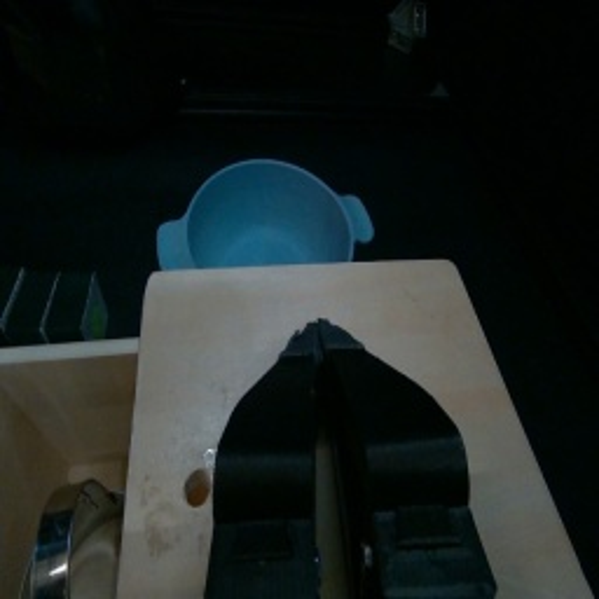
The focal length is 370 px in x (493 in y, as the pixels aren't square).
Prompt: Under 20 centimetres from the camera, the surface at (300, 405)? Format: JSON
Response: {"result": true}

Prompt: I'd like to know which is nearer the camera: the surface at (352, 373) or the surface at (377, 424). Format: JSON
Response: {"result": "surface at (377, 424)"}

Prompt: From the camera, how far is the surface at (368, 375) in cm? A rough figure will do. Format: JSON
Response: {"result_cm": 10}

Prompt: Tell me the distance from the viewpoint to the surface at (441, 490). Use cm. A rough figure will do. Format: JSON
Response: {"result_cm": 7}

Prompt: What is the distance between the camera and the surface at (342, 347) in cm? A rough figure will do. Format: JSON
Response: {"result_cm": 12}

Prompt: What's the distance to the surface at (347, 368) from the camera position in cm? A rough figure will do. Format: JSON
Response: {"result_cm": 10}

